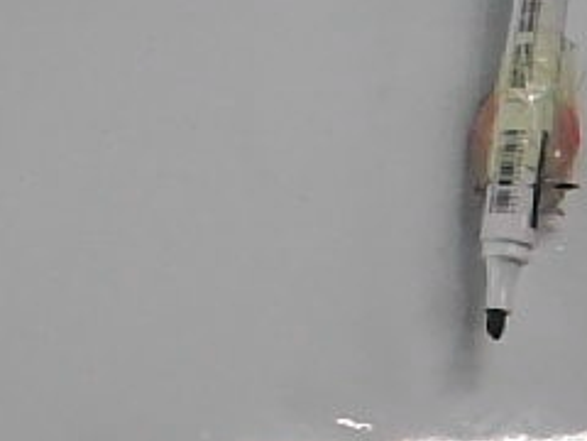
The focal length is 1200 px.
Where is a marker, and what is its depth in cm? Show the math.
Pixel: (527, 128)
Opposite edges: (488, 102), (571, 103)
Size in pixels = √((571 − 488)² + (103 − 102)²) = 83 px
Physical size ≈ 2.4 cm
Depth = focal length × physical size ÷ size in pixels = 1200 × 2.4 ÷ 83 = 34.7 cm
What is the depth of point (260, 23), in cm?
36.5
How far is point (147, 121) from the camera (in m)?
0.356
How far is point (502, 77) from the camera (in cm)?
34.0
